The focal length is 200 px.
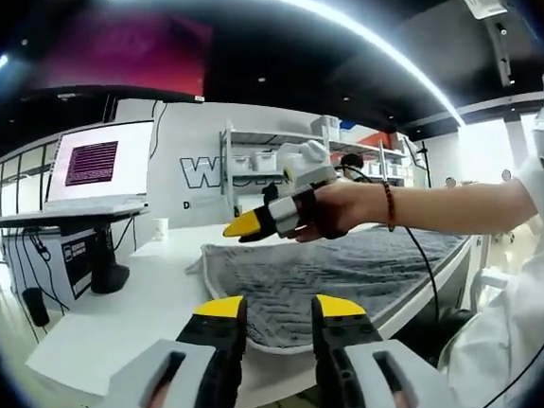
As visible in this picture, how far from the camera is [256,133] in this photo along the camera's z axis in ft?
8.50

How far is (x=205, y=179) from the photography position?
9.304ft

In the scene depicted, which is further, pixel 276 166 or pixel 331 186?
pixel 276 166

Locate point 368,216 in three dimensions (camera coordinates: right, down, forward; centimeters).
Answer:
(13.0, 1.6, 24.8)

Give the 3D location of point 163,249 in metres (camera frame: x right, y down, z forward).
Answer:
(-0.313, 0.128, 0.505)

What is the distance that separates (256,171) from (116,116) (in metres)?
2.19

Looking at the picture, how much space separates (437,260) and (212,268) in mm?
350

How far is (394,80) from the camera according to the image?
2531 mm

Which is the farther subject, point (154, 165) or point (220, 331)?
point (154, 165)

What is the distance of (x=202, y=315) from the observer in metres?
0.08

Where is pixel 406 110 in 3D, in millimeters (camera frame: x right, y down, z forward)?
(3030, -2155, 3431)

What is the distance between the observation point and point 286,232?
27.4cm

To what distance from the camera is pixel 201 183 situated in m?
2.80

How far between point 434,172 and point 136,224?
7.02m

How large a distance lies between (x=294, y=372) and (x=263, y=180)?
3170mm

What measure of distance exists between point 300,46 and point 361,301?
2766mm

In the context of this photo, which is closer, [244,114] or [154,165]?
[154,165]

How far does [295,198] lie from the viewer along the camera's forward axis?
262 millimetres

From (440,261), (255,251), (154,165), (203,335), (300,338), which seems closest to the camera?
(203,335)

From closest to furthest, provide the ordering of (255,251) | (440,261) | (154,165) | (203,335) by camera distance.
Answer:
(203,335) → (440,261) → (255,251) → (154,165)

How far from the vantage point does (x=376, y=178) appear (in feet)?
11.92

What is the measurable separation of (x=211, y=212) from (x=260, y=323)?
2699mm

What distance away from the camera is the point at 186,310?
0.18 meters
